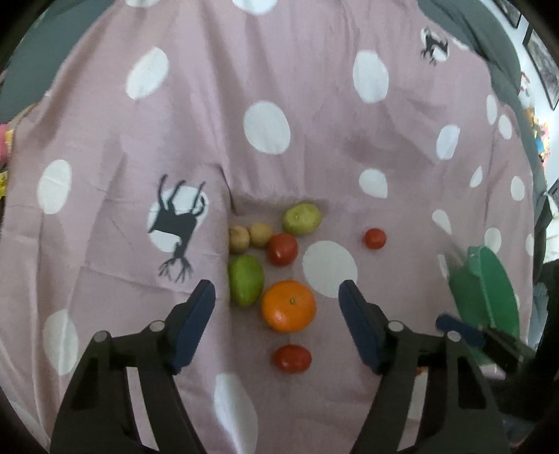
<question>How far does the camera sit from point [285, 231]?
1. 495 mm
2. 114 mm
3. 1030 mm
4. 238 mm</question>
<answer>4</answer>
<question>Depth estimate for point [130, 86], please.
1. 168 mm
2. 256 mm</question>
<answer>1</answer>
<question>Any idea how far point [285, 231] is from point [313, 411]?
1. 188 mm
2. 88 mm</question>
<answer>1</answer>
<question>Work out how far point [401, 264] is from the camera's viewpoint.
1. 253 mm
2. 168 mm</question>
<answer>1</answer>
<question>what is distance of point [413, 200] to the camera
1. 176 mm
2. 352 mm
3. 705 mm
4. 88 mm</question>
<answer>2</answer>
<question>Guess how far point [428, 352] is from the lens.
1. 35 mm
2. 56 mm</question>
<answer>2</answer>
